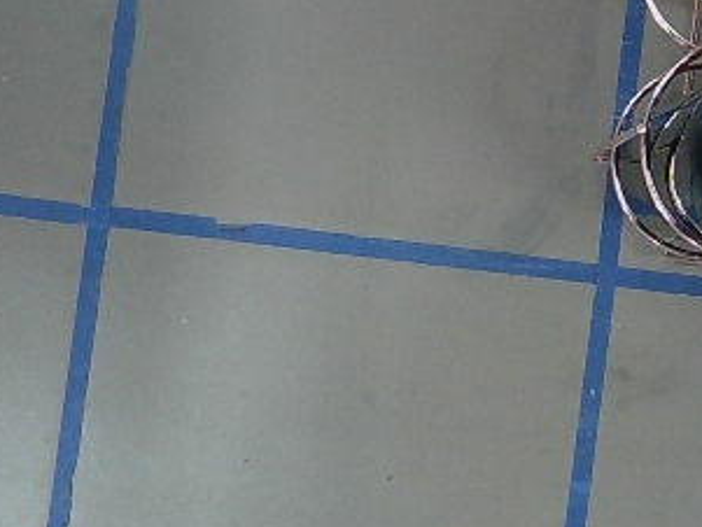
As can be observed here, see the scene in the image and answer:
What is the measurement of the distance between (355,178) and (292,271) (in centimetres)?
5.4

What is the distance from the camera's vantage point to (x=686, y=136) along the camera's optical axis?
362mm

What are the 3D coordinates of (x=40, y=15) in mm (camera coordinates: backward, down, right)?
(-528, -118, -146)

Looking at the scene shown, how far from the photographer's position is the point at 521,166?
1.689 feet

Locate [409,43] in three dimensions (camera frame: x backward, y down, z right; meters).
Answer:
(-0.517, -0.106, 0.028)

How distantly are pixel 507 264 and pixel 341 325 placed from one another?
85 millimetres

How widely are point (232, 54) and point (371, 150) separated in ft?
0.264

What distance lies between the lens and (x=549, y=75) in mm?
513

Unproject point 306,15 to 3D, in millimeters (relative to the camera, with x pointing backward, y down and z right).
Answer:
(-520, -119, -21)

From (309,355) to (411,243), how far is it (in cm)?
7.3

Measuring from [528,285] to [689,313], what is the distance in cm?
8.0

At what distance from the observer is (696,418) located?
51.2 cm

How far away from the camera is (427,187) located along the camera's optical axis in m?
0.518

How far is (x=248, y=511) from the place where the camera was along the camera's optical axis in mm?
527

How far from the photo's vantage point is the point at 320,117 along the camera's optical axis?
521 mm

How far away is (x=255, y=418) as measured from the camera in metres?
0.526

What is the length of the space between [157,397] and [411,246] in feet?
0.460

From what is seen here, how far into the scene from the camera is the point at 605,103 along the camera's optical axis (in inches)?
20.14
